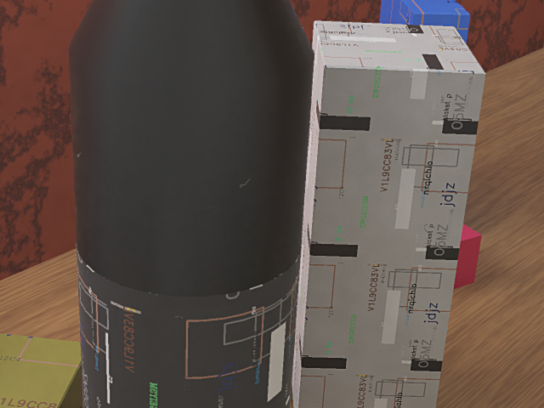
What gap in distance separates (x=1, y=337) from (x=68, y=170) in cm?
46.7

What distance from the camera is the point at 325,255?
473 millimetres

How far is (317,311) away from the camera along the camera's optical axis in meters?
0.487

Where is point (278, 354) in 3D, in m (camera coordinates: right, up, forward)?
(0.002, -0.059, 0.388)

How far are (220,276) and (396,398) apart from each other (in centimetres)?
19.4

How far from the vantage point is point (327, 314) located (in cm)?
48.8

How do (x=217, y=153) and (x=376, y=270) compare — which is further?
(x=376, y=270)

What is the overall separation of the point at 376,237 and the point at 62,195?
1.945 feet

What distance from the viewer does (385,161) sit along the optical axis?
1.485 ft

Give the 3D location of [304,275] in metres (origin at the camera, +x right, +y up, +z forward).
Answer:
(0.016, -0.036, 0.500)

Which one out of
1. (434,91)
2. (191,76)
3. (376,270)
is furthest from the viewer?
(376,270)

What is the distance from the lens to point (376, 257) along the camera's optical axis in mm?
474

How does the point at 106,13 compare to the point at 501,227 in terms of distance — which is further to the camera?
the point at 501,227

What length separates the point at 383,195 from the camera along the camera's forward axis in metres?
0.460

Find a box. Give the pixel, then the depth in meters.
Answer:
[382,212], 0.464 meters

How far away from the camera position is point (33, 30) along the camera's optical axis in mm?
909

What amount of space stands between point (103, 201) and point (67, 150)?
2.159 feet

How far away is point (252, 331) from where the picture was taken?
370mm
